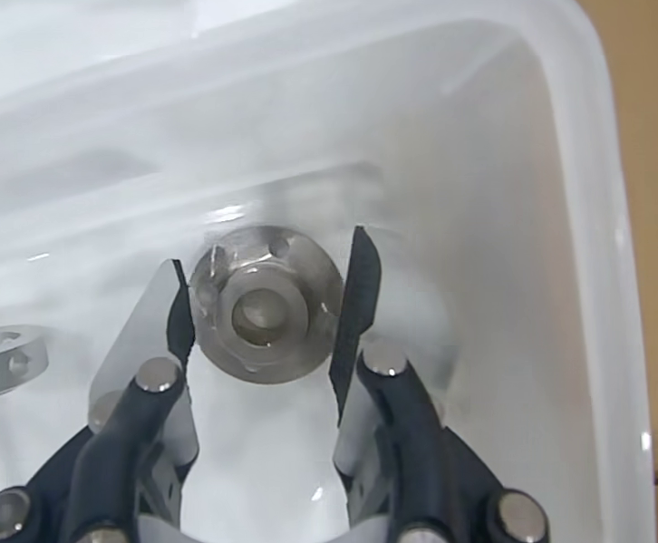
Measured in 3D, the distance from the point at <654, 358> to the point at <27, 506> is 19 cm.
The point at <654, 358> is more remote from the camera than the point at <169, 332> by 6 cm.
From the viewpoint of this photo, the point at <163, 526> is 6 cm away.
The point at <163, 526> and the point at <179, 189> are 11 cm apart.
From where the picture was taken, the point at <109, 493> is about 6 cm away.
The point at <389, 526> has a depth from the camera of 7 cm.
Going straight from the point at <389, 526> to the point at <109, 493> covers 4 cm.
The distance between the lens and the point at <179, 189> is 15 cm.
